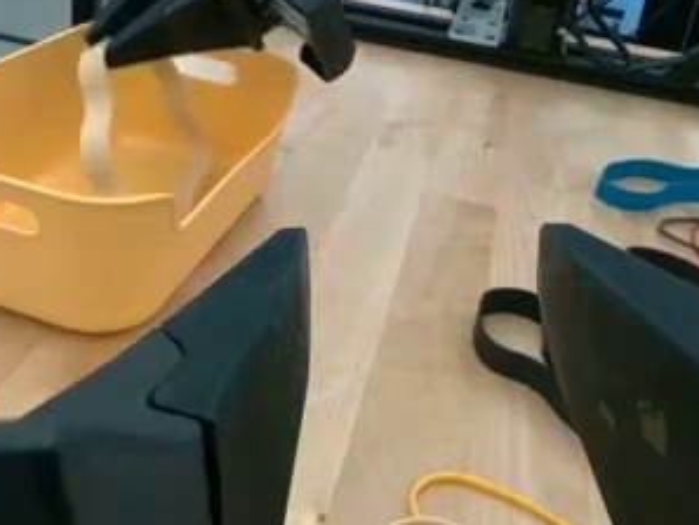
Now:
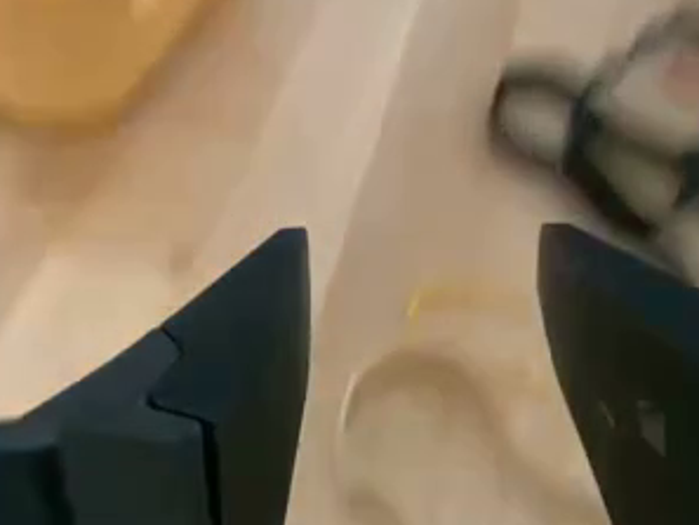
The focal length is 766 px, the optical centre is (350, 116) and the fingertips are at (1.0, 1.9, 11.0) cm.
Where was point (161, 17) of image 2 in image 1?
[200, 233]
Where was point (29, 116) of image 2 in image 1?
[74, 320]
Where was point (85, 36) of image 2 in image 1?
[138, 244]
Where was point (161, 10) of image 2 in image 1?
[200, 227]
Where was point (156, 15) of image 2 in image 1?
[193, 233]
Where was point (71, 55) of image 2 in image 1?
[123, 261]
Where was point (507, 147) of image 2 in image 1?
[490, 364]
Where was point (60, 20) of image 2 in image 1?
[121, 228]
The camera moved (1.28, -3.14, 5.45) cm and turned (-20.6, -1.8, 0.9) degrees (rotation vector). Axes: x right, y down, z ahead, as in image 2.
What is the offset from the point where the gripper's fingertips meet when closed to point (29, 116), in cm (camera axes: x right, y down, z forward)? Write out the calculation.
Match in image 1: (74, 320)
Lens distortion: small
Without the rotation = (74, 320) rotated by (20.6, 1.8, -0.9) degrees = (110, 43)
Disparity in x = 110 - 29 = 81 px
Pixels from centre = 110 - 350 = -240 px
Depth = (focal length · move right - pixels from centre · move ahead) / disparity = (766 · 1.28 - (-240) · 5.45) / 81 = (980.48 - (-1308)) / 81 = 2288.48 / 81 = 28.3 cm
Right of the camera = (x - centre x) · depth / focal length = (29 - 350) · 28.3 / 766 = -11.9 cm
Down from the camera = (y - centre y) · depth / focal length = (116 - 116) · 28.3 / 766 = 0.0 cm
Offset = (right, down, depth) - fingertips = (-11.9, 0.0, 28.3) - (1.0, 1.9, 11.0) = (-12.9, -1.9, 17.3) cm
Is that point where the fingertips would close? no
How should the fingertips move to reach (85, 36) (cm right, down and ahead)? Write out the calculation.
Match in image 1: (138, 244)
Lens distortion: small
Without the rotation = (138, 244) rotated by (20.6, 1.8, -0.9) degrees = (163, -31)
Disparity in x = 163 - 85 = 78 px
Pixels from centre = 163 - 350 = -187 px
Depth = (focal length · move right - pixels from centre · move ahead) / disparity = (766 · 1.28 - (-187) · 5.45) / 78 = (980.48 - (-1019.15)) / 78 = 1999.63 / 78 = 25.6 cm
Right of the camera = (x - centre x) · depth / focal length = (85 - 350) · 25.6 / 766 = -8.9 cm
Down from the camera = (y - centre y) · depth / focal length = (36 - 116) · 25.6 / 766 = -2.7 cm
Offset = (right, down, depth) - fingertips = (-8.9, -2.7, 25.6) - (1.0, 1.9, 11.0) = (-9.9, -4.6, 14.6) cm
Is that point where the fingertips would close? no
